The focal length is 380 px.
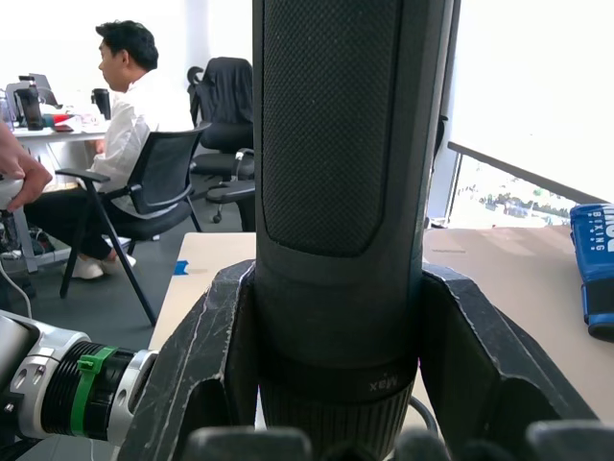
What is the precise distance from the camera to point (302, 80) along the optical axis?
0.060m

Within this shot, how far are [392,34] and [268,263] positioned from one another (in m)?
0.045

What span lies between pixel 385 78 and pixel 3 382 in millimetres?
288

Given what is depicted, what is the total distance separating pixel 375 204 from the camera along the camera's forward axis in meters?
0.063

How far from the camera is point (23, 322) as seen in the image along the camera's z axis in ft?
0.823

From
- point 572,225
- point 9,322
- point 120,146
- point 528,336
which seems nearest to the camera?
point 528,336

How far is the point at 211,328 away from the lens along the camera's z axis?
6.5 cm

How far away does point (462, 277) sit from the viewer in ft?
0.255

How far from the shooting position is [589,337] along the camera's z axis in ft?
1.443

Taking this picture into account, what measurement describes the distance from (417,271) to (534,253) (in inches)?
27.15

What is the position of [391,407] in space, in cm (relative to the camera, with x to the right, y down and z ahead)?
(1.8, 3.9, 8.1)

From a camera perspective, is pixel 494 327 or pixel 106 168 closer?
pixel 494 327

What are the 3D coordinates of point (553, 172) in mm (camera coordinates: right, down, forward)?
(652, -148, 990)

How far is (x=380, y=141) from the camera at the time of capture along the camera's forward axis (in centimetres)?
6.1

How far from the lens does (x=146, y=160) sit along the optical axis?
1432 mm

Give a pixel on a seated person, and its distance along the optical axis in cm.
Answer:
(124, 124), 144.9 cm

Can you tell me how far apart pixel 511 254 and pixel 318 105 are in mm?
679

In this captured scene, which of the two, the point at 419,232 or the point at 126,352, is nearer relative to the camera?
the point at 419,232
